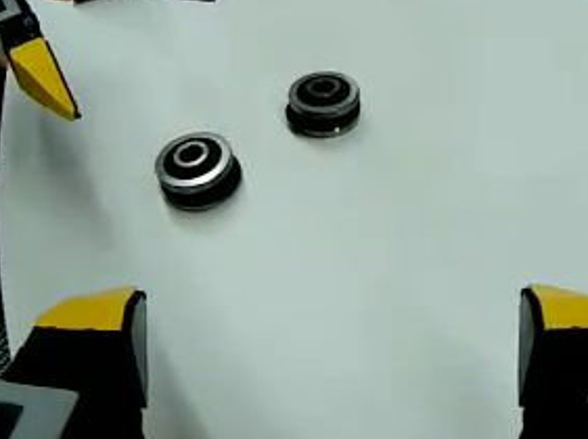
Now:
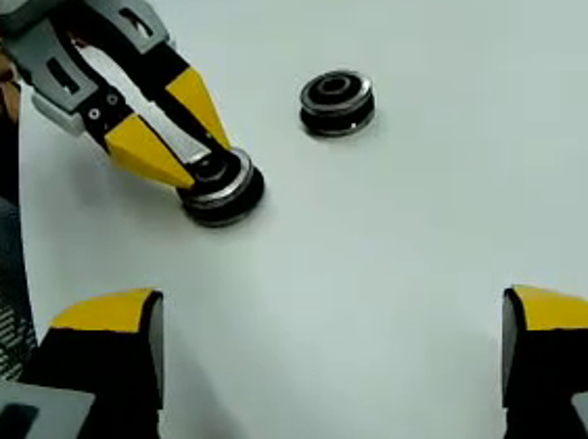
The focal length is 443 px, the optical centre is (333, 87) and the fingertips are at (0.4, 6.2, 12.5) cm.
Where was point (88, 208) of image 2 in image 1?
[65, 177]
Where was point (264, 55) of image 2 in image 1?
[259, 40]
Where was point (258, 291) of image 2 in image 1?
[234, 285]
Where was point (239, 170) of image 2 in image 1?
[219, 158]
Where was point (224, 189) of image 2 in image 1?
[203, 176]
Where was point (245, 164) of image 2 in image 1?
[226, 153]
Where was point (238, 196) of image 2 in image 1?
[216, 184]
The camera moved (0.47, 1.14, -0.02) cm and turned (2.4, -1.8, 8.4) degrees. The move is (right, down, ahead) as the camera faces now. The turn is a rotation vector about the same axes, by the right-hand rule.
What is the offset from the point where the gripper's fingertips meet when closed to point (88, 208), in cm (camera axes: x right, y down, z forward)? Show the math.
Match in image 1: (65, 177)
Lens distortion: too large to triangulate
Depth by eye ≈ 23.2 cm
Right of the camera ≈ -14.8 cm
Down from the camera ≈ 7.3 cm
Offset = (right, down, depth) − fingertips = (-14.8, 7.3, 23.2) − (0.4, 6.2, 12.5) = (-15.2, 1.1, 10.7) cm
If I closed now, would that point be between the fingertips? no
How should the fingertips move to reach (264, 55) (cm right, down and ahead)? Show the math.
Match in image 1: (259, 40)
Lens distortion: small
With the camera's turn undone = (259, 40) rotated by (-2.4, 1.8, -8.4) degrees = (269, 69)
Disparity in y = 69 − 55 = 14 px
Pixels from centre = 69 − 87 = -18 px
Depth = (focal length × move down − pixels from centre × move ahead) / disparity = (443 × 1.14 − (-18) × (-0.02)) / 14 = (505.02 − 0.36) / 14 = 504.66 / 14 = 36.0 cm
Right of the camera = (x − centre x) × depth / focal length = (264 − 333) × 36.0 / 443 = -5.6 cm
Down from the camera = (y − centre y) × depth / focal length = (55 − 87) × 36.0 / 443 = -2.6 cm
Offset = (right, down, depth) − fingertips = (-5.6, -2.6, 36.0) − (0.4, 6.2, 12.5) = (-6.0, -8.8, 23.5) cm
If I closed now, would that point be between the fingertips? no
